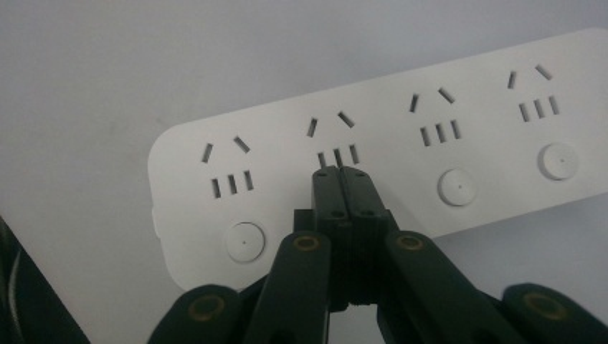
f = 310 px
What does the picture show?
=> A black robotic gripper is held over a white power strip with several sockets and round buttons on a plain pale surface.
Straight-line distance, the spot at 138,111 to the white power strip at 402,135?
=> 125 millimetres.
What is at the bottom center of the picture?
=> A black gripper
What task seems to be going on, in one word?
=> Manipulation
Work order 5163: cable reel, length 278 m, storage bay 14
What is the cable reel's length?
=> The cable reel's length is 278 m.
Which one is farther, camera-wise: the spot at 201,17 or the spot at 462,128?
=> The spot at 201,17.
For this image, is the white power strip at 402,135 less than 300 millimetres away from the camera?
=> Yes.
